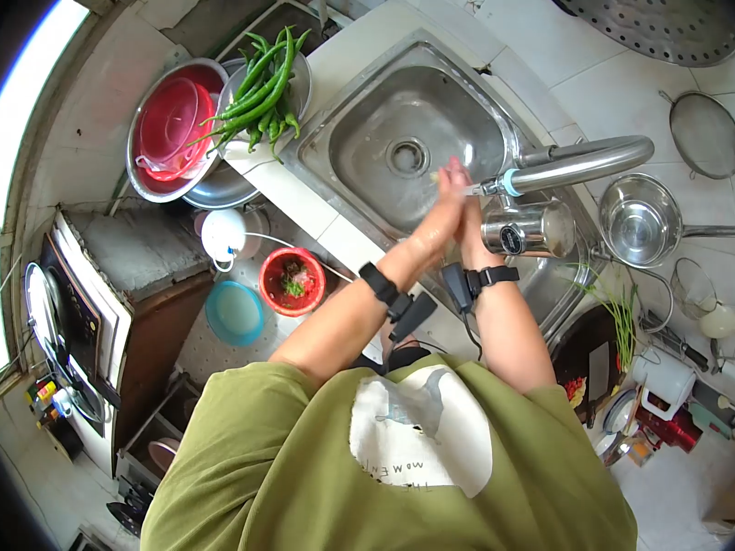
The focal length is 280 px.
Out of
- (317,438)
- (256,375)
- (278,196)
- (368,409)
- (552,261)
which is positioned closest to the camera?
(317,438)

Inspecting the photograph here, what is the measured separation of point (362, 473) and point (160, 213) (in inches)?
53.62

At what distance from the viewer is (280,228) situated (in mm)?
1298

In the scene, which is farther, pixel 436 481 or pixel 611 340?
pixel 611 340

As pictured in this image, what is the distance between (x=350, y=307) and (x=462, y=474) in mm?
219

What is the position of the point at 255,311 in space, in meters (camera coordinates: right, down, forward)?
(-0.528, 0.169, 1.244)

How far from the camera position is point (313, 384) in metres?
0.28

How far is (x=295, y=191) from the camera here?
47.9 centimetres

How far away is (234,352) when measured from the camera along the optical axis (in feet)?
4.80

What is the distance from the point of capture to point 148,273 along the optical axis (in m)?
0.75

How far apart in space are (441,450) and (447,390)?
0.09 metres

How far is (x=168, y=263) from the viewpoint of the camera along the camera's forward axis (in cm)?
87.9

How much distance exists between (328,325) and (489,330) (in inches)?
8.53

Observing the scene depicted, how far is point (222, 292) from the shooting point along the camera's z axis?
1.21m

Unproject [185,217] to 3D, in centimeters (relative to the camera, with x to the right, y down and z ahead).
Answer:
(-93.9, -29.4, 120.8)

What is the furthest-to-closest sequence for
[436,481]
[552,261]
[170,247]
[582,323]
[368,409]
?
[170,247] > [552,261] > [582,323] > [368,409] > [436,481]

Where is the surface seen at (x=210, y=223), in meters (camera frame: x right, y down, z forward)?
(-0.610, -0.197, 0.956)

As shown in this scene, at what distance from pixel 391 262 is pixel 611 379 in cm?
81.4

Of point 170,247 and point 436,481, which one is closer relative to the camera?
point 436,481

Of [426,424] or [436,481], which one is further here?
[426,424]

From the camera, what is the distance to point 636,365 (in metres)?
0.64

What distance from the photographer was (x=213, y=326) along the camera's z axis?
134.3 cm

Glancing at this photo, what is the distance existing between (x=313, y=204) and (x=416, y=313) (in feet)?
0.90
